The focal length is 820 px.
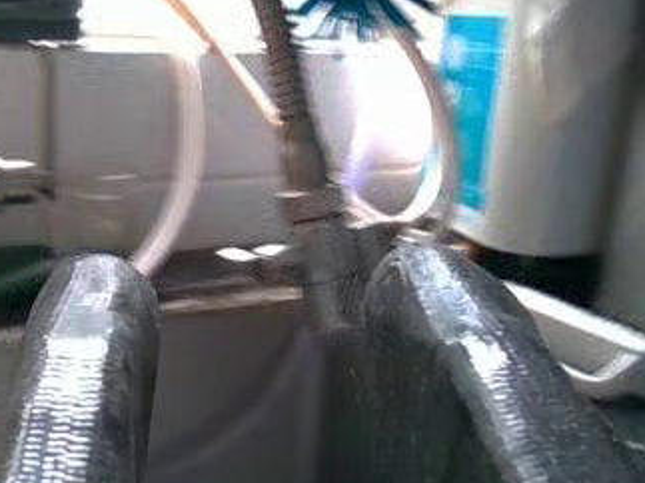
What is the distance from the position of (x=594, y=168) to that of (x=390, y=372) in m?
0.333

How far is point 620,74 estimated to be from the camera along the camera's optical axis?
1.261ft

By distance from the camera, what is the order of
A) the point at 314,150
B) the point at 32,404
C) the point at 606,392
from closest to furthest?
the point at 32,404
the point at 314,150
the point at 606,392

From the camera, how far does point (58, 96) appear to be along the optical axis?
1.332 ft

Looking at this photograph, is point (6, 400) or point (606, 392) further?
point (606, 392)

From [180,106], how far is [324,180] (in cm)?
19.3

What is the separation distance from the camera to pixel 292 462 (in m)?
0.485

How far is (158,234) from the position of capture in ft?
1.375

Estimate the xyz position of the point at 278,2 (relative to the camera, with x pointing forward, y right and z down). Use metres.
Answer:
(0.276, -0.016, -0.083)

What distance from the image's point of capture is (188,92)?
442 millimetres

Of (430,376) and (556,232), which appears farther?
(556,232)

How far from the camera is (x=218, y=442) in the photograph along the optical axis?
45.4 centimetres

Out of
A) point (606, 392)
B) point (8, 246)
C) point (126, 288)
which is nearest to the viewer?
point (126, 288)

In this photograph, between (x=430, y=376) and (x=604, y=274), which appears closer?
(x=430, y=376)

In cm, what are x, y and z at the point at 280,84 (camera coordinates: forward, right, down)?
(27.6, -1.5, -5.4)

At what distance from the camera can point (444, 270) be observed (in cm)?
9.3

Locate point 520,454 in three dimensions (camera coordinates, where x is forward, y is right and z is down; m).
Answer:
(0.064, 0.015, 0.017)

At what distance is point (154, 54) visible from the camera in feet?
1.427

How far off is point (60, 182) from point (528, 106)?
0.236 metres

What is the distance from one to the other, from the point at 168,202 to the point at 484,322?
0.372 metres

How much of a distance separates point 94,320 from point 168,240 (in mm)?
343

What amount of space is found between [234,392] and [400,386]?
1.227 ft

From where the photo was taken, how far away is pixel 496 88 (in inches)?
16.15
